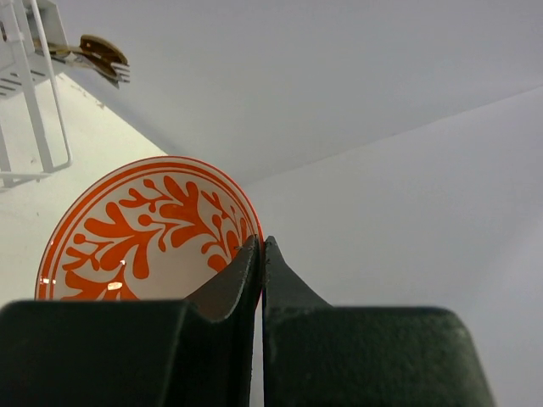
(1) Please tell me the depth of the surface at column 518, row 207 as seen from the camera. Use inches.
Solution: 29.2 inches.
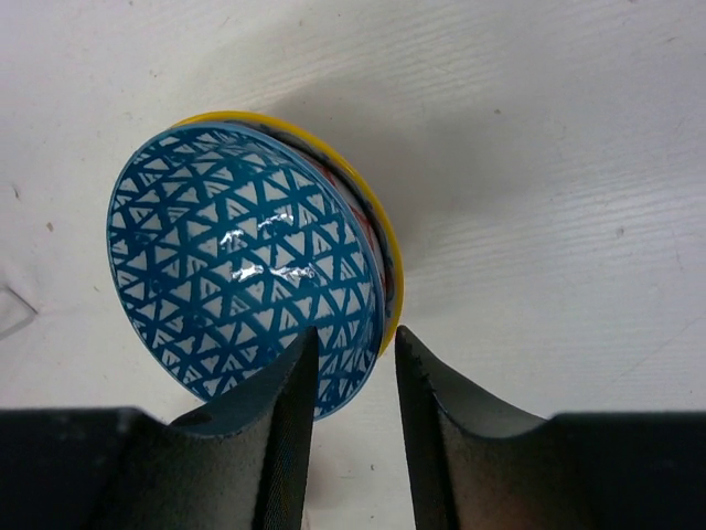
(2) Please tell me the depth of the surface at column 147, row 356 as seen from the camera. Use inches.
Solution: 11.7 inches.
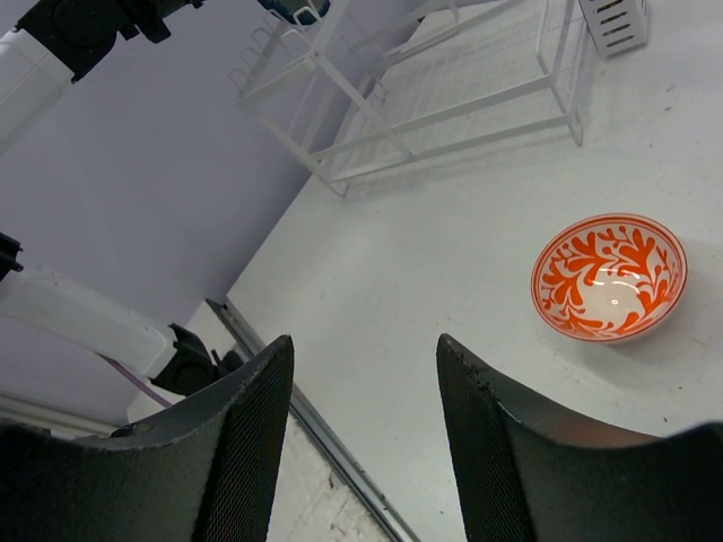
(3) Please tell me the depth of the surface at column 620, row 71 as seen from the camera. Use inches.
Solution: 19.8 inches.
